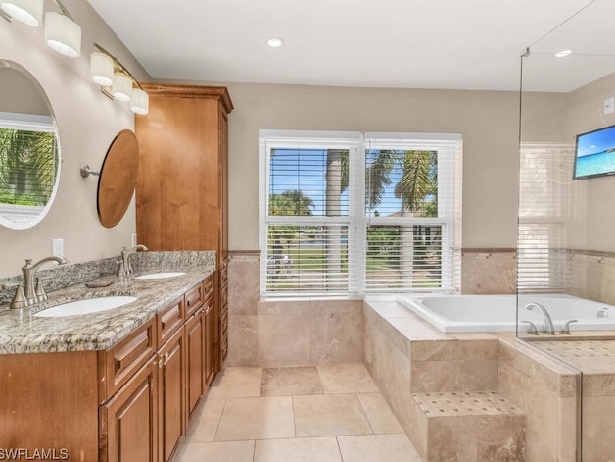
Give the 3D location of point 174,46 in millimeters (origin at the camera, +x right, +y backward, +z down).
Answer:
(-964, -2407, -1338)

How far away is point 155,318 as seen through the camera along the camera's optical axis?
4.71 feet

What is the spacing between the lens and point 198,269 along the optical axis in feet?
7.95

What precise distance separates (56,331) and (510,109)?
3.77 meters

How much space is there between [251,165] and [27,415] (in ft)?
7.71

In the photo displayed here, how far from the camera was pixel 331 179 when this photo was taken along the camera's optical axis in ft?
10.1

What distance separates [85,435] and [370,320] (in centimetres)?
220

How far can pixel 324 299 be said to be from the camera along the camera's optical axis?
9.96 ft

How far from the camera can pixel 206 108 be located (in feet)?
8.38

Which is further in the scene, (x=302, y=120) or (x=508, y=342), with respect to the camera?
(x=302, y=120)

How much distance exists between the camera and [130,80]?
2.11 m

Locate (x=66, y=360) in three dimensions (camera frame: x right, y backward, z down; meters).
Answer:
(-0.72, -0.98, 0.38)

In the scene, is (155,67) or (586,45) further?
(155,67)

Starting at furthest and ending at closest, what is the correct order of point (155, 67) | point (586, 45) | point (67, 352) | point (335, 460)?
point (155, 67) → point (586, 45) → point (335, 460) → point (67, 352)

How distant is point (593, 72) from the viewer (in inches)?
87.5

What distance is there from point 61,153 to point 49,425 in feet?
4.26

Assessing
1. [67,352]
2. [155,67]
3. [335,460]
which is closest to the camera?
[67,352]

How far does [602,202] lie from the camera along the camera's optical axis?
2030 millimetres

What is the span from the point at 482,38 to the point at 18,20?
261 cm

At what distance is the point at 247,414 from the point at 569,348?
200 centimetres

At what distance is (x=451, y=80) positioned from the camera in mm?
2959

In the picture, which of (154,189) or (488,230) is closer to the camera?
(154,189)

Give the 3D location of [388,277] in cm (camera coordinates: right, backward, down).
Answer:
(77, -315, 44)
